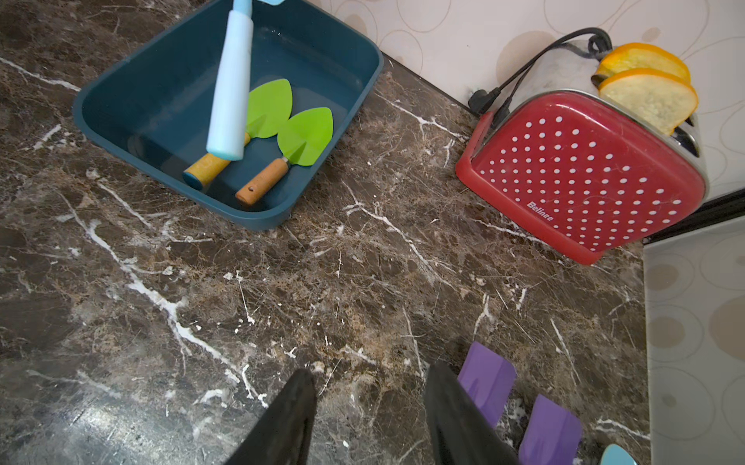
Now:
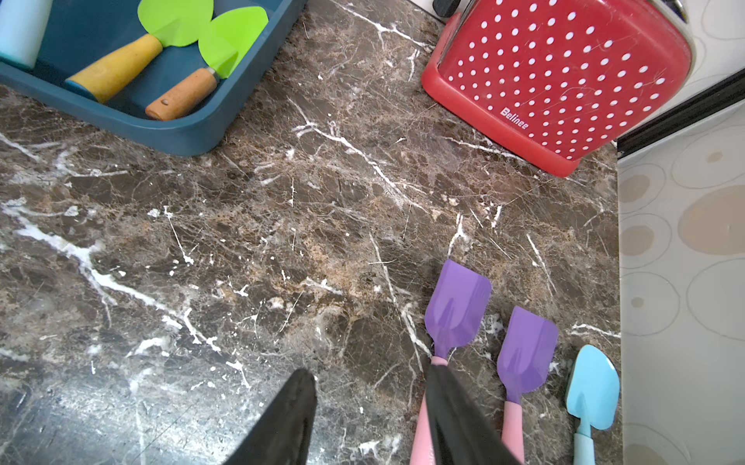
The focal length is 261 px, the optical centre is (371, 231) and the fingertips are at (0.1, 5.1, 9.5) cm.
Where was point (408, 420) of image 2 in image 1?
out of view
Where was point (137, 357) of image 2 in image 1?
[202, 405]
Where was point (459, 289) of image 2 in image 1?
[484, 371]
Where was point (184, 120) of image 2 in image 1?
[270, 212]
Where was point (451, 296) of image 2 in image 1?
[476, 376]
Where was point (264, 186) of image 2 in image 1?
[317, 257]
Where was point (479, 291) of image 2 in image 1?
[503, 375]
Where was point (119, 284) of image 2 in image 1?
[195, 337]
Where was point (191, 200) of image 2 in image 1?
[257, 267]
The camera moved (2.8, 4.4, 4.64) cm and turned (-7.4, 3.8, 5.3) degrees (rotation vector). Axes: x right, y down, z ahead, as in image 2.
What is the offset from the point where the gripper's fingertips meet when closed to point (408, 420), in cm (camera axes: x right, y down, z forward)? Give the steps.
Same point in image 1: out of view, so can't triangulate
Estimated depth ≈ 27.1 cm
Right of the camera ≈ 3.8 cm
Down from the camera ≈ 18.4 cm
From the fingertips = (right, down, depth) - fingertips = (3.8, 18.4, 27.1) - (0.1, 5.1, 9.5) = (3.7, 13.3, 17.6) cm
Is that point where the fingertips would close? no
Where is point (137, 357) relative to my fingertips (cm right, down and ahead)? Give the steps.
Same point in image 1: (202, 405)
Lens distortion: small
Without the rotation = (202, 405) rotated by (7.4, -3.8, -5.3) degrees = (206, 381)
Shift in x = 206 - 137 = 69 px
Pixels from centre = 206 - 371 = -165 px
Depth = (focal length · move right - pixels from centre · move ahead) / shift = (261 · 2.8 - (-165) · 4.64) / 69 = (730.8 - (-765.6)) / 69 = 1496.4 / 69 = 21.7 cm
Right of the camera ≈ -19.5 cm
Down from the camera ≈ 9.8 cm
From the fingertips = (right, down, depth) - fingertips = (-19.5, 9.8, 21.7) - (0.1, 5.1, 9.5) = (-19.6, 4.7, 12.2) cm
Is that point where the fingertips would close? no
